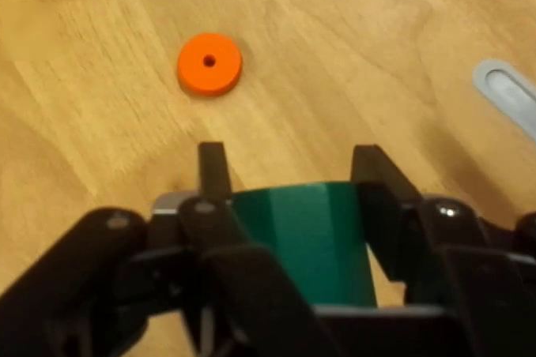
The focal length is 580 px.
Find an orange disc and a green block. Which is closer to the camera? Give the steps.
Orange disc: pixel (210, 63), depth ≈ 33.7 cm
Green block: pixel (298, 217), depth ≈ 15.4 cm
Comparison: 15.4 < 33.7
Closer: green block
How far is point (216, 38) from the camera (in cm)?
33.4
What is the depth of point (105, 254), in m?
0.107
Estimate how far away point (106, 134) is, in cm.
33.9
